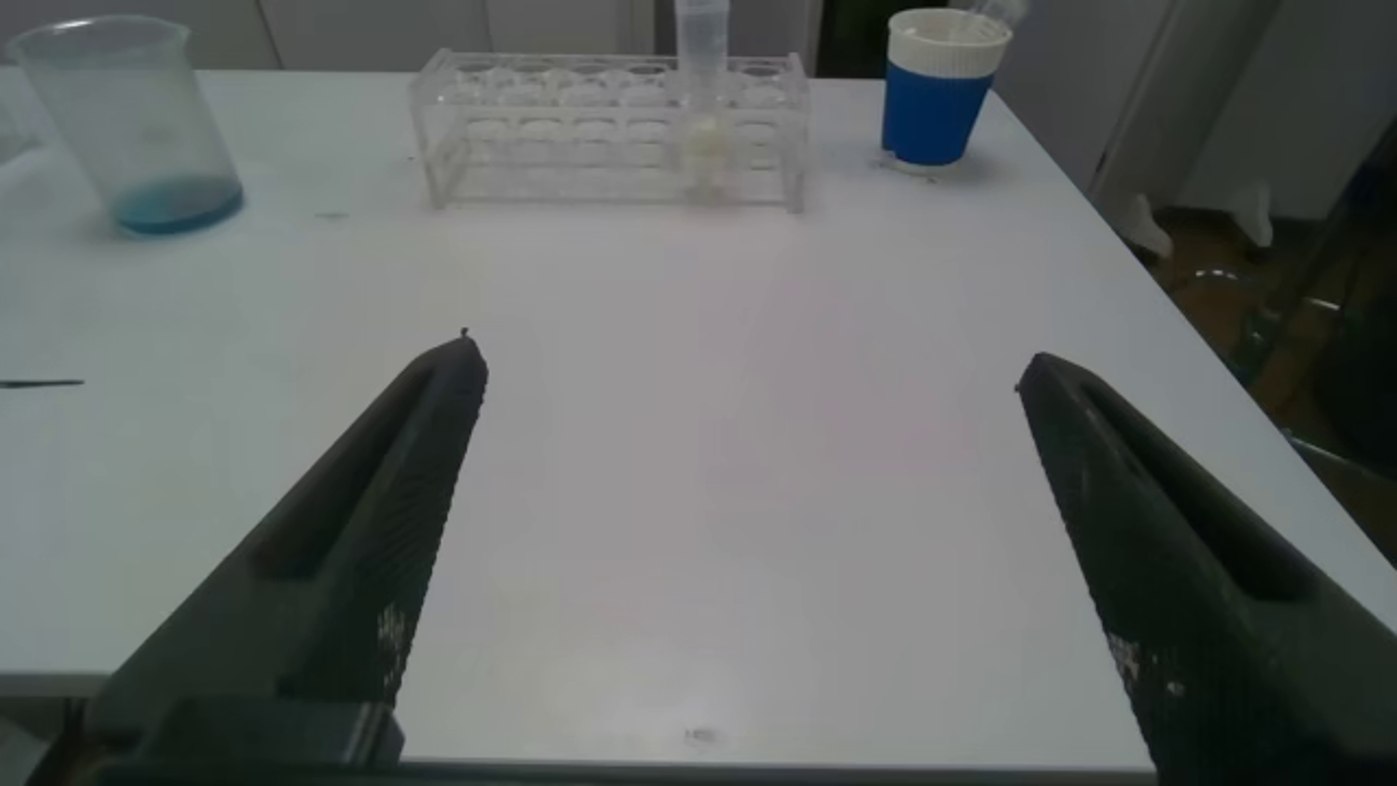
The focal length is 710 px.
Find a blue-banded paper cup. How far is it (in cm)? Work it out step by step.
Location: (948, 42)
Opposite edges: (887, 88), (985, 94)
Span in pixels = sqrt((985 - 887)^2 + (94 - 88)^2) = 98 px
Physical span ≈ 6.2 cm
Distance from the camera = focal length * physical span / span in pixels = 710 * 6.2 / 98 = 44.9 cm
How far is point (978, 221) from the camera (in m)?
0.447
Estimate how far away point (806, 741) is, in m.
0.215
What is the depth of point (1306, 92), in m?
1.577
